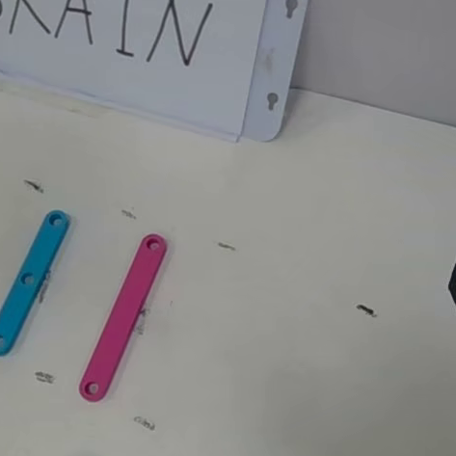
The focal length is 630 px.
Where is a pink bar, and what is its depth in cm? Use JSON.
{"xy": [133, 294], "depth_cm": 44.1}
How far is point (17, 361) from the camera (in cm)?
44.0
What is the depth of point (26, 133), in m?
0.519
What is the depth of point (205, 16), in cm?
44.5
